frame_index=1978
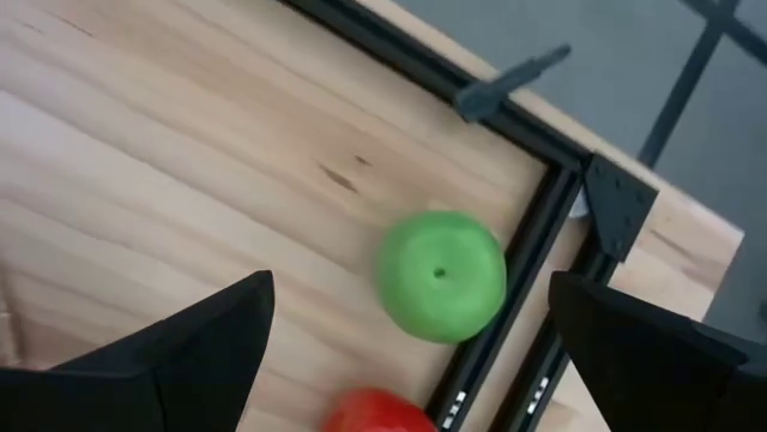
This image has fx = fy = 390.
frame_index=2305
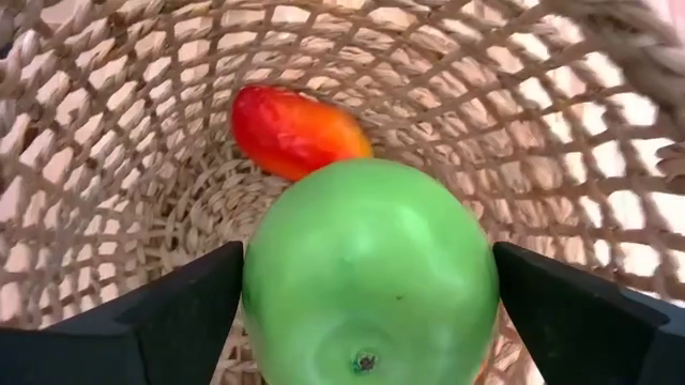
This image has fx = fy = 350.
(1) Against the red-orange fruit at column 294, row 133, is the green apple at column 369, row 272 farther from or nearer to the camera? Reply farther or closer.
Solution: Closer
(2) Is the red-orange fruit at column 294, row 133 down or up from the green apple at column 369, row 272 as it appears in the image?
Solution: Up
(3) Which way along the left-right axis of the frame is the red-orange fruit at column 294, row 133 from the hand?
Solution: Left
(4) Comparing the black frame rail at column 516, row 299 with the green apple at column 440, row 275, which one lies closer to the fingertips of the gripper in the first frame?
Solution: The green apple
